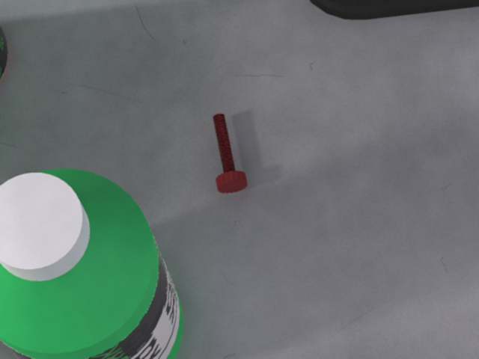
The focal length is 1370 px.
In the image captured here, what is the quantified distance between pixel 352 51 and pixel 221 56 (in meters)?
0.05

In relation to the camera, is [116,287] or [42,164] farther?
[42,164]

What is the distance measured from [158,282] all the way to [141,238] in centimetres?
2.1

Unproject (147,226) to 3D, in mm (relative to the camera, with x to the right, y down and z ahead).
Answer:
(-30, 15, 443)

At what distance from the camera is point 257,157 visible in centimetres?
54.8

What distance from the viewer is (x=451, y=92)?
21.72 inches

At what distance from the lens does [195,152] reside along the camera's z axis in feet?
1.81

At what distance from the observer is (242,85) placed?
0.56 metres

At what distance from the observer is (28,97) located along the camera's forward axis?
56.3 cm

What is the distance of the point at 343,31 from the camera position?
1.850ft

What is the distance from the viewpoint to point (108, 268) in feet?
1.39

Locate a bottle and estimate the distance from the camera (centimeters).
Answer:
(82, 272), 41.8 centimeters

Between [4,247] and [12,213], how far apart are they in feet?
0.04

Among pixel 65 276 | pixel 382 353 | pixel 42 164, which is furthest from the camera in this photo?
pixel 42 164

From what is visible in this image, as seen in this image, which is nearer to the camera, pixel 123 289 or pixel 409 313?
pixel 123 289

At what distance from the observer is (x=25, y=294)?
0.42 meters

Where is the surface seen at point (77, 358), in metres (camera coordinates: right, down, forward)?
(-0.052, 0.058, 0.441)

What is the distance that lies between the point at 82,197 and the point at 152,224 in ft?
0.38
